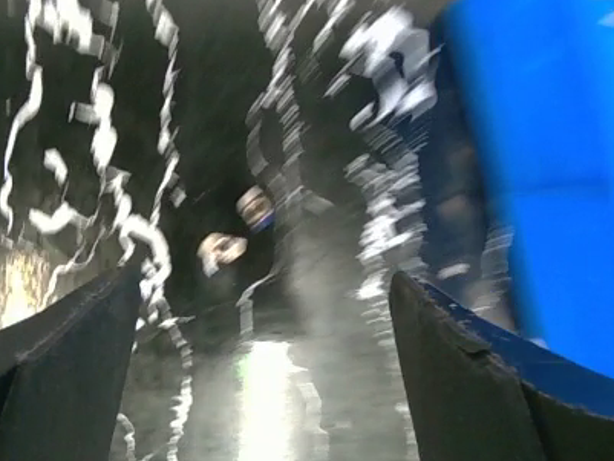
The depth of pixel (383, 75) is 24.5 cm.
Seen from the camera, pixel (403, 392) lies at a depth of 25.1 cm.
distance from pixel (303, 250) to pixel (403, 392) is roughly 7.3 cm
Seen from the camera, pixel (375, 43) lies at a depth of 24.4 cm.
The distance between the camera and pixel (329, 152) comes out to 24.1 cm.
Pixel (325, 264) has a depth from the camera of 24.3 cm.
Measured from the camera, pixel (303, 250) is 24.1 cm away.
Pixel (250, 199) appears at a camera distance of 23.5 cm.
